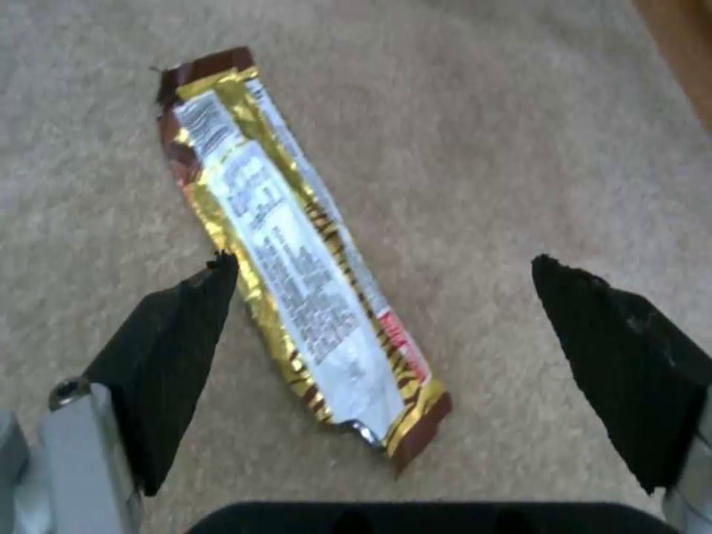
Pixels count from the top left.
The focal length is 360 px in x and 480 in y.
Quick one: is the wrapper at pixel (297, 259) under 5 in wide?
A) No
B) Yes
B
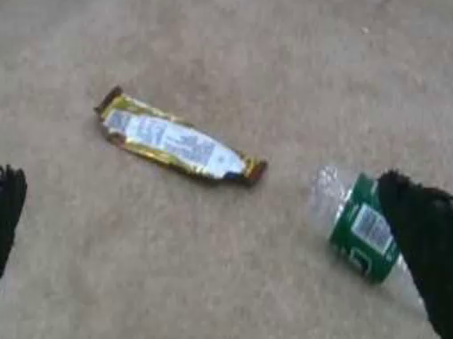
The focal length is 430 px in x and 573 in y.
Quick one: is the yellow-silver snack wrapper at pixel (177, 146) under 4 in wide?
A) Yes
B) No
A
